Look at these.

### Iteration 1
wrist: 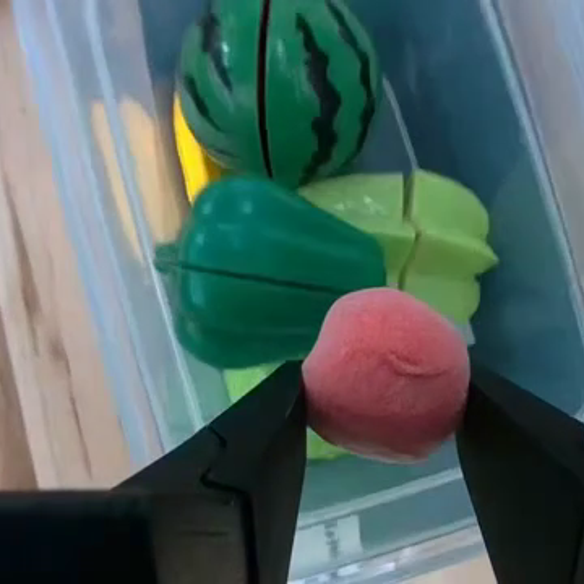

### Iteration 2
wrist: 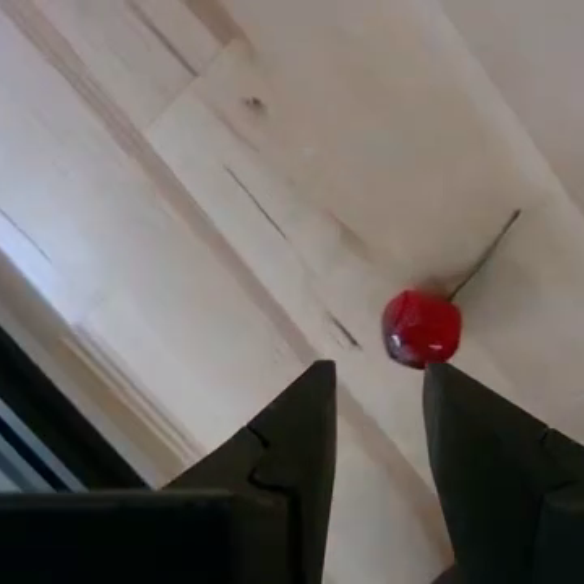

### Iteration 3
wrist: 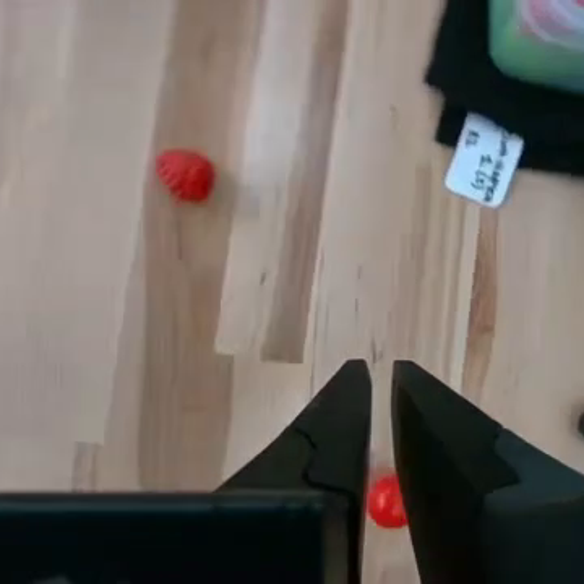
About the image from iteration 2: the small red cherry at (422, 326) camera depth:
0.146 m
